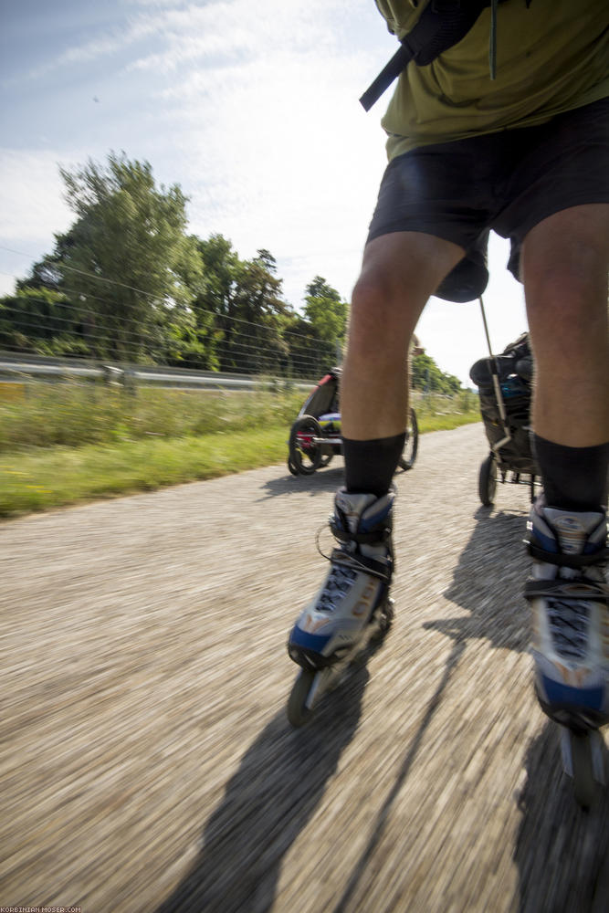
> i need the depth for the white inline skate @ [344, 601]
74.9 centimeters.
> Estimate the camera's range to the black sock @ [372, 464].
80.1 centimeters.
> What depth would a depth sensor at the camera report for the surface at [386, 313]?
75.9 centimeters.
